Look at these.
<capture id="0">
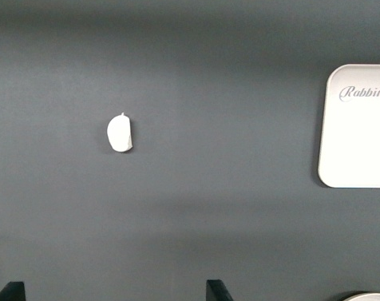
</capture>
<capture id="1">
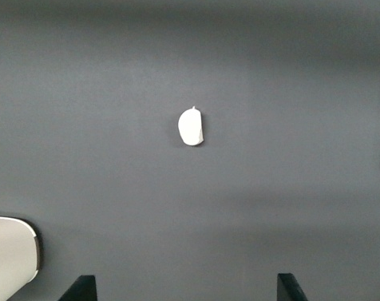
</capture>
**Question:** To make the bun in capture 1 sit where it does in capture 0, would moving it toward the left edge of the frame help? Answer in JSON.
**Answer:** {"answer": "yes"}

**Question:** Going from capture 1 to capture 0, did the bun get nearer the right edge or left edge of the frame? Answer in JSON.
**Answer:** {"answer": "left edge"}

